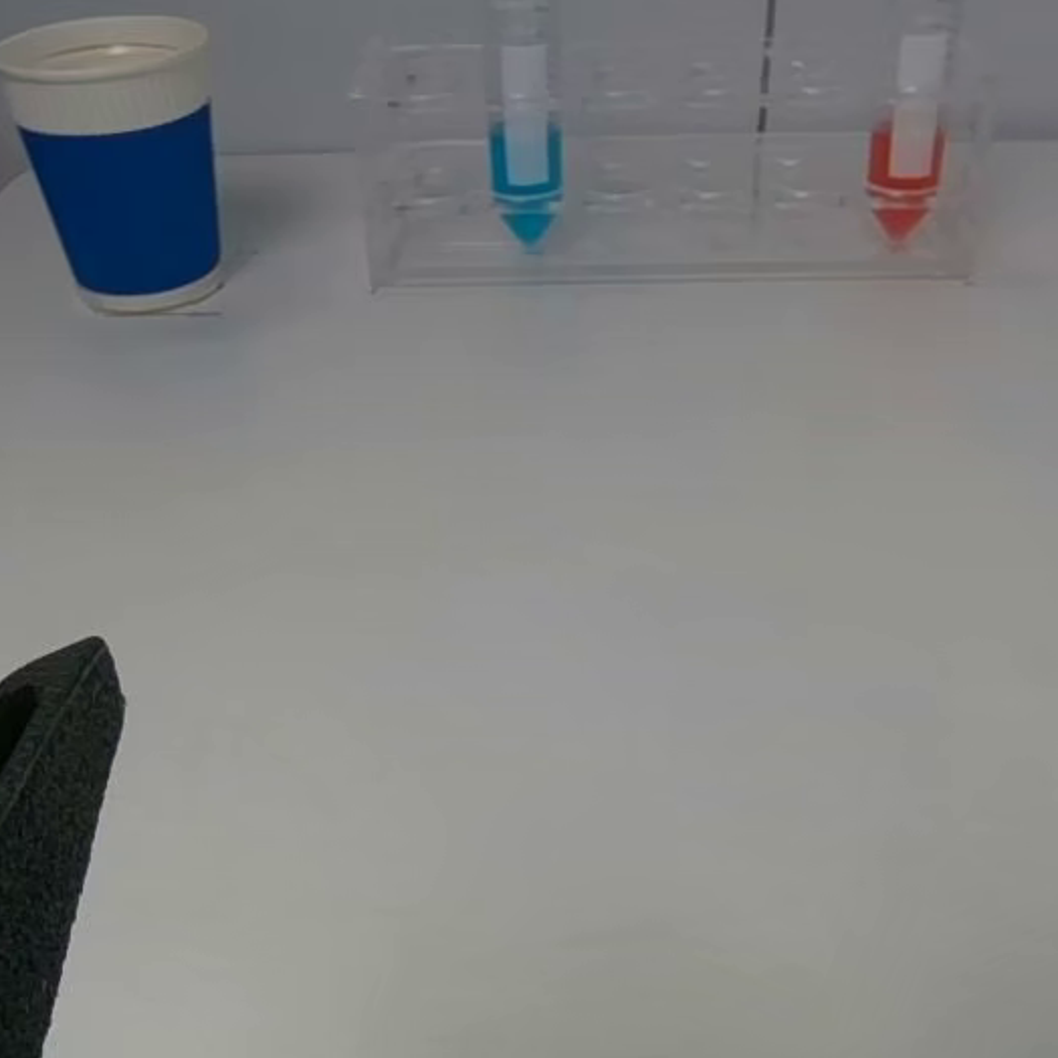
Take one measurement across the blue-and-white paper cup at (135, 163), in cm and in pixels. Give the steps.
Real span ≈ 6.7 cm
Edges: (32, 170), (215, 158)
Span in the image = √((215 - 32)² + (170 - 158)²) = 183 px
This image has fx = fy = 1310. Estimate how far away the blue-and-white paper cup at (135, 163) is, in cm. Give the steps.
Distance from the camera = focal length · real span / span in the image = 1310 · 6.7 / 183 = 48.0 cm
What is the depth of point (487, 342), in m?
0.483
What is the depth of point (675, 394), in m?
0.444
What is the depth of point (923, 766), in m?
0.303
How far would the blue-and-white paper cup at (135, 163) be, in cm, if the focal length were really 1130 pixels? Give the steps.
Distance from the camera = focal length · real span / span in the image = 1130 · 6.7 / 183 = 41.4 cm
